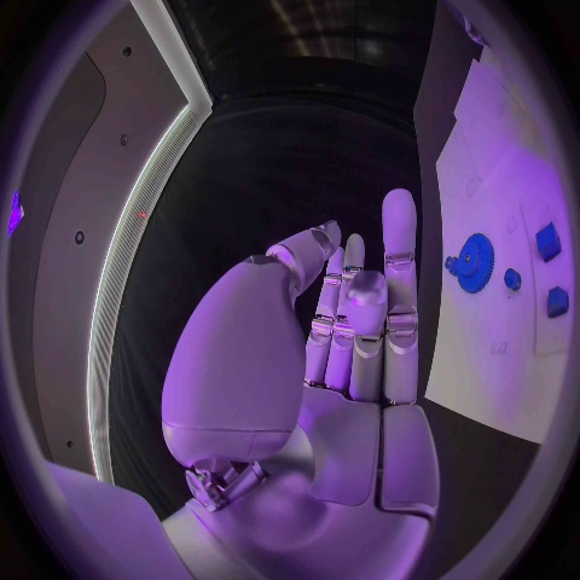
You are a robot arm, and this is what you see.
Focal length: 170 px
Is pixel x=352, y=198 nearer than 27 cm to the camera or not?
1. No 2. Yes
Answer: 1. No
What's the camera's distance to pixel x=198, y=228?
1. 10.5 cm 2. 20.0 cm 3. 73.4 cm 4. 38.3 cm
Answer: 3. 73.4 cm
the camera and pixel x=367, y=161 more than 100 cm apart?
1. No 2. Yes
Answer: 1. No
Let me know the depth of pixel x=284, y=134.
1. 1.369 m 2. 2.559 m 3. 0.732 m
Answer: 3. 0.732 m
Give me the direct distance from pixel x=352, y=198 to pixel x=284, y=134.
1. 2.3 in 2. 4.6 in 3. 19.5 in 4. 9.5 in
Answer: 3. 19.5 in
